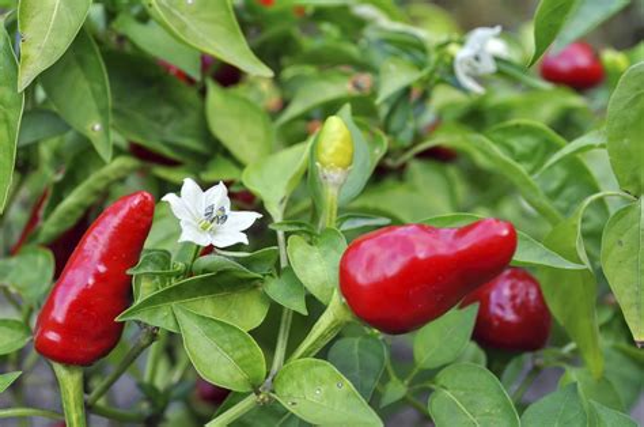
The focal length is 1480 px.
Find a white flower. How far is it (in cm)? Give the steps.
Position in the image: (209, 215)
Endpoints: (166, 195), (247, 240)
Size in the image = √((247 - 166)² + (240 - 195)²) = 93 px
True size ≈ 2.2 cm
Depth = focal length · true size / size in the image = 1480 · 2.2 / 93 = 35.0 cm
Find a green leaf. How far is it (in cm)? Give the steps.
Position in the image: (574, 288)
Endpoints: (563, 220), (594, 374)
Size in the image = √((594 - 563)² + (374 - 220)²) = 157 px
True size ≈ 4.1 cm
Depth = focal length · true size / size in the image = 1480 · 4.1 / 157 = 38.6 cm
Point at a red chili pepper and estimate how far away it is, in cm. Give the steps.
Position in the image: (421, 271)
Endpoints: (344, 294), (515, 241)
Size in the image = √((515 - 344)² + (294 - 241)²) = 179 px
True size ≈ 4.0 cm
Depth = focal length · true size / size in the image = 1480 · 4.0 / 179 = 33.1 cm
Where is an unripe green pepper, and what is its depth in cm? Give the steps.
Position in the image: (334, 146)
Endpoints: (334, 116), (334, 169)
Size in the image = 169 - 116 = 53 px
True size ≈ 1.3 cm
Depth = focal length · true size / size in the image = 1480 · 1.3 / 53 = 36.3 cm
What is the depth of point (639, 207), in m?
0.36
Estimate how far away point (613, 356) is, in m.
0.43
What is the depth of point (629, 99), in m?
0.35
